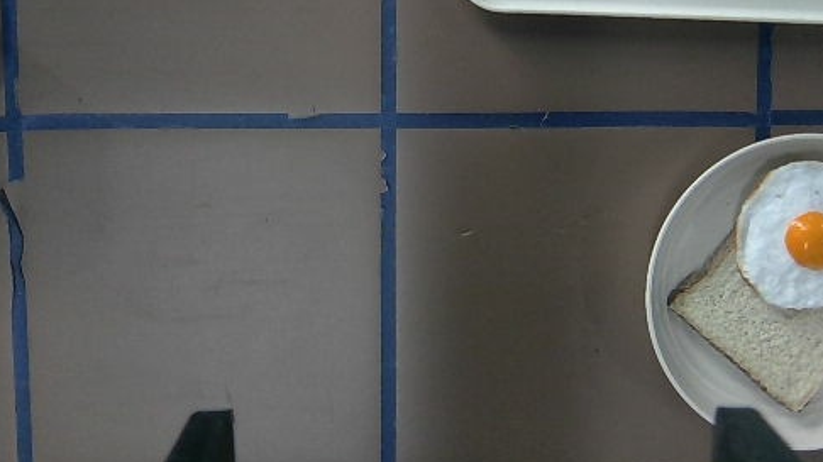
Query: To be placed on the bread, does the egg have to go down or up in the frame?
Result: down
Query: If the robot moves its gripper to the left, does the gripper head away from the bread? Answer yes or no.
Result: Yes
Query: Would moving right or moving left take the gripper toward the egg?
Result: right
